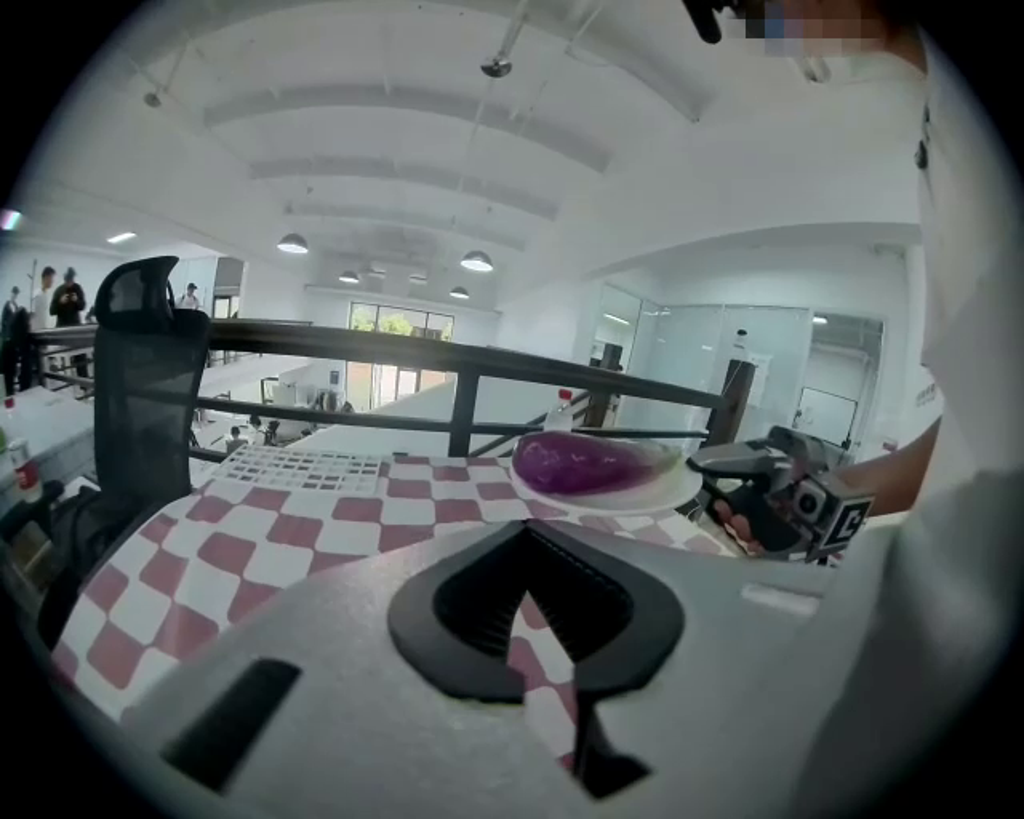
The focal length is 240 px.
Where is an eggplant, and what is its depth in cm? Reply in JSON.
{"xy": [552, 461], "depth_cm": 14.7}
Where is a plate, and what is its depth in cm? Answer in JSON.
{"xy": [677, 487], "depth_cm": 16.6}
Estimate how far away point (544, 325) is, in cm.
419.2
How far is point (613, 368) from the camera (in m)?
2.60
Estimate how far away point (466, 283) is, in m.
5.52
